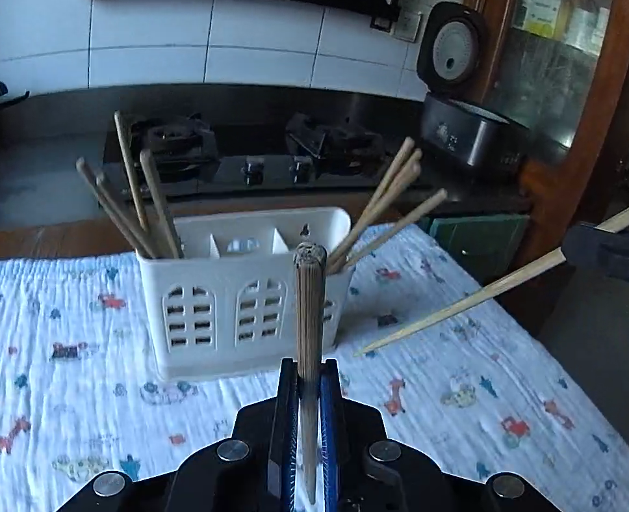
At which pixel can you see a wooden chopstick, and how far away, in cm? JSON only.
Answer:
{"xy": [308, 319], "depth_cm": 10.3}

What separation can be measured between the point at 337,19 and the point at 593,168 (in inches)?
33.64

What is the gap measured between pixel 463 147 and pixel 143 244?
37.94 inches

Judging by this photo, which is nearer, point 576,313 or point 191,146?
point 191,146

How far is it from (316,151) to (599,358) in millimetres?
1473

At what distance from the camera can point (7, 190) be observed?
24.62 inches

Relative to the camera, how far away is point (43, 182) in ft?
2.197

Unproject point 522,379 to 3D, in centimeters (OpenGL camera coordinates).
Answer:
(25.5, -14.9, -42.6)

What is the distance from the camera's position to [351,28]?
43.11 inches

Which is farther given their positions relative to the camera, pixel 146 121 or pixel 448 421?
pixel 146 121

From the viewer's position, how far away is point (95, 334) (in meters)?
0.385

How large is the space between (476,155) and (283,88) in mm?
582

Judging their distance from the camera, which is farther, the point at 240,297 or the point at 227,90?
the point at 227,90

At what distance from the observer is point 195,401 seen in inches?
13.55

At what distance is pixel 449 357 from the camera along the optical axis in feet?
1.459

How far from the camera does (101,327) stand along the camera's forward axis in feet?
1.290

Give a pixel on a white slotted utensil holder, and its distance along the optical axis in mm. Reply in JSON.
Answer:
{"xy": [242, 293], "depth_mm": 324}

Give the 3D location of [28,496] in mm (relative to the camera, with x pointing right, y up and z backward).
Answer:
(-233, -193, -219)

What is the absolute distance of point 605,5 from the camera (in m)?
0.757
